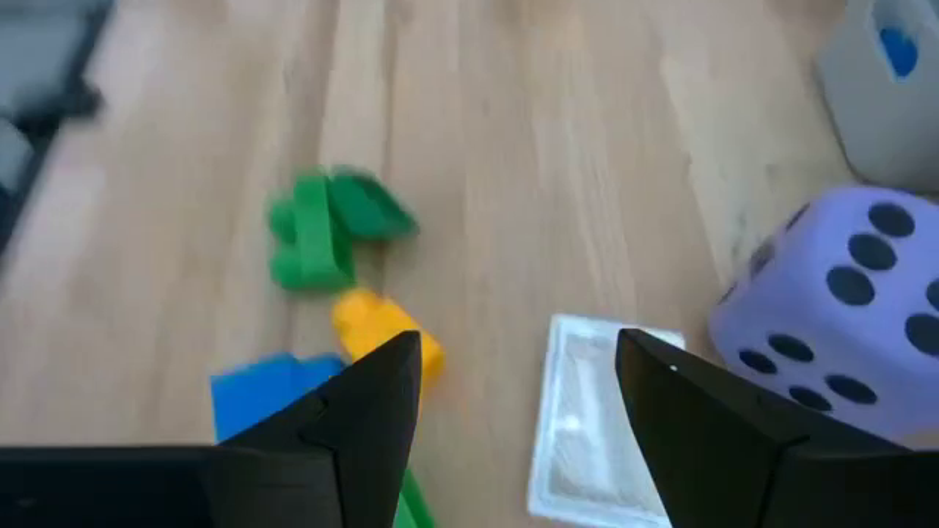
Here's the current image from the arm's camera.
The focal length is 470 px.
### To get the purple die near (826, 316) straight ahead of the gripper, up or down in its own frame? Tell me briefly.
Move the gripper down.

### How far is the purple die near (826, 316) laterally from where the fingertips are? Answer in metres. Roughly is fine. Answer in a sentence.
To be in line with the purple die near (826, 316), the fingertips should slide 0.12 metres to the right.

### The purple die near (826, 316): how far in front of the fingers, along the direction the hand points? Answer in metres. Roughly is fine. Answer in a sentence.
Only counting the approach direction, the purple die near (826, 316) is forward of the fingertip plane by 0.06 metres.

